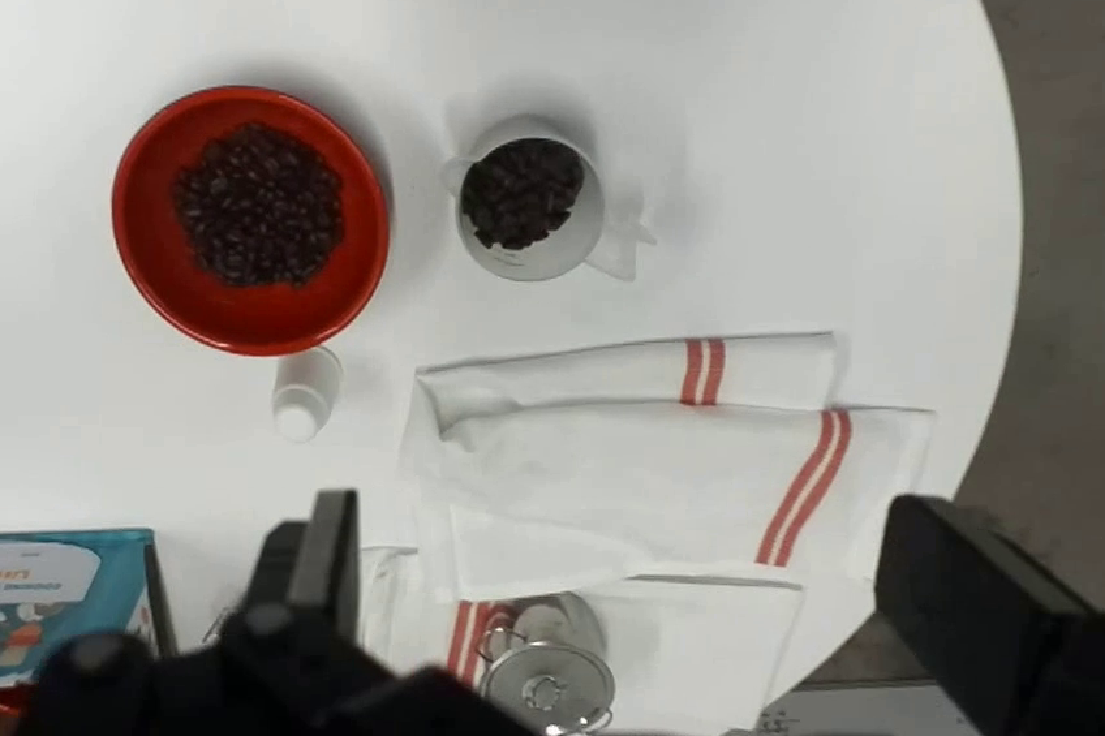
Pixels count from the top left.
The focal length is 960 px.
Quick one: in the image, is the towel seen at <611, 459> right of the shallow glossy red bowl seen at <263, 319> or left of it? right
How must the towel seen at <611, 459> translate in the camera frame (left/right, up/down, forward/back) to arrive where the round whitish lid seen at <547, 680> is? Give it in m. left 0.043 m, then down 0.159 m, then forward 0.012 m
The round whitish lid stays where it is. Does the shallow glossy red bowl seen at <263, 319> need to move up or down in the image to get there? down
